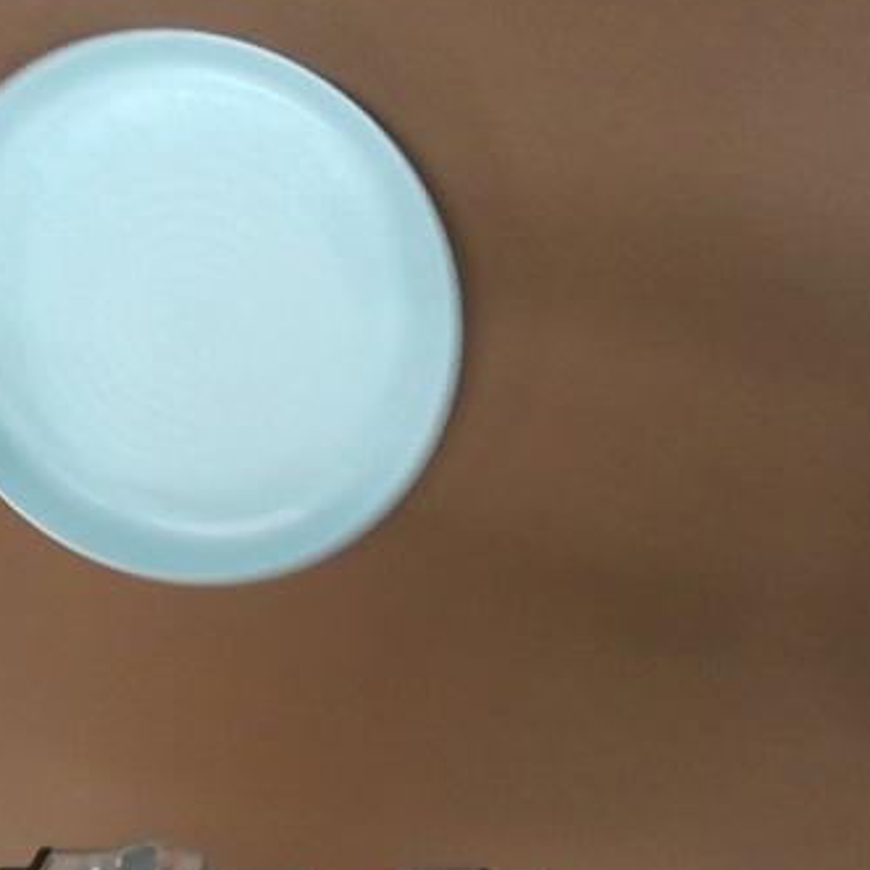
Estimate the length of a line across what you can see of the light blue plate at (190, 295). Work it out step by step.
Actual span ~ 18.5 cm
Edge pixels: (185, 32), (185, 579)
Span in pixels = 579 - 32 = 547 px
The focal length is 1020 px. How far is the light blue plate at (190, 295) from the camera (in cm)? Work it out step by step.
Distance from the camera = focal length * actual span / span in pixels = 1020 * 18.5 / 547 = 34.5 cm
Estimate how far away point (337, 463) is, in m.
0.371
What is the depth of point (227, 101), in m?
0.323
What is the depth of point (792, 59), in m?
0.311
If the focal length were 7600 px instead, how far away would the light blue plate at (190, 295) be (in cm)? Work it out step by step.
Distance from the camera = focal length * actual span / span in pixels = 7600 * 18.5 / 547 = 257.0 cm
